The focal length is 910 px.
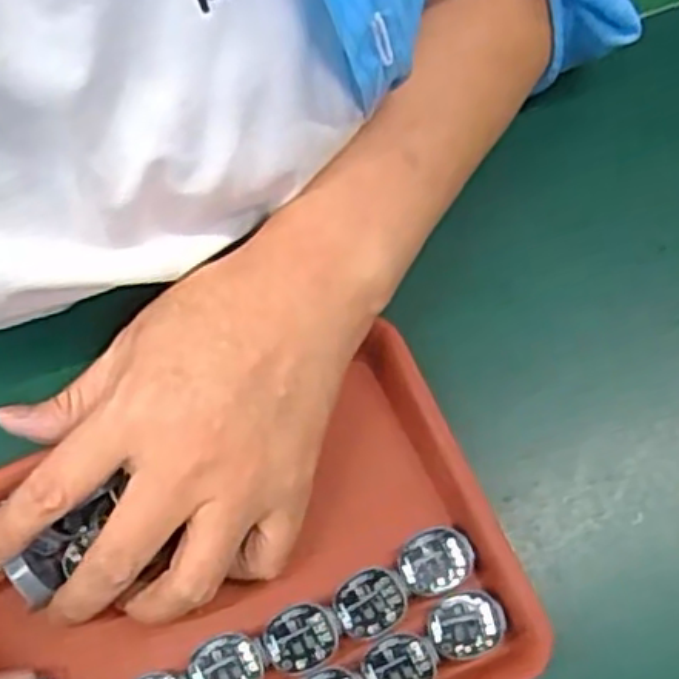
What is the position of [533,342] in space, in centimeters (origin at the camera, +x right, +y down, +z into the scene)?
(8.4, 0.2, 39.5)

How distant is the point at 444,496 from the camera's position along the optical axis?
359 mm

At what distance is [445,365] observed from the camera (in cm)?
38.6

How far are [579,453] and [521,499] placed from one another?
0.03 metres

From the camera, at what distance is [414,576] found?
0.35 m

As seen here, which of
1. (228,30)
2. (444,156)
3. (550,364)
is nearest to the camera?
(228,30)

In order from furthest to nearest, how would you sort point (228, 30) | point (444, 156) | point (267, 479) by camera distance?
point (444, 156) > point (267, 479) > point (228, 30)

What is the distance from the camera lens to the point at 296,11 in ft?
0.93

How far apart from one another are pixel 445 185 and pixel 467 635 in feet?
0.57

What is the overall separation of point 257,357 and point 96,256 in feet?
0.21

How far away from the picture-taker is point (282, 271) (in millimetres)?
335

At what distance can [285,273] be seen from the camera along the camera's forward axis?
0.34m

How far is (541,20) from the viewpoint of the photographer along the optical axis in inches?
14.90

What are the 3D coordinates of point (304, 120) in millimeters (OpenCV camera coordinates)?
(-11, -71, 308)

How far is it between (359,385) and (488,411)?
0.06 meters

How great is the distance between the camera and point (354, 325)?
0.35 m

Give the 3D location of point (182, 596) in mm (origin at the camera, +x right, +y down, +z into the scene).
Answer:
(-55, 91, 316)

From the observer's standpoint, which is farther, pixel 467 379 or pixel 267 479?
pixel 467 379

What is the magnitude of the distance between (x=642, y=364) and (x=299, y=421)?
6.28 inches

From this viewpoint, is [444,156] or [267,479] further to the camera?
[444,156]

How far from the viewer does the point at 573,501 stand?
0.37 metres

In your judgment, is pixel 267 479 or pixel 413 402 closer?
pixel 267 479

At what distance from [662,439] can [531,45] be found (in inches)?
6.68
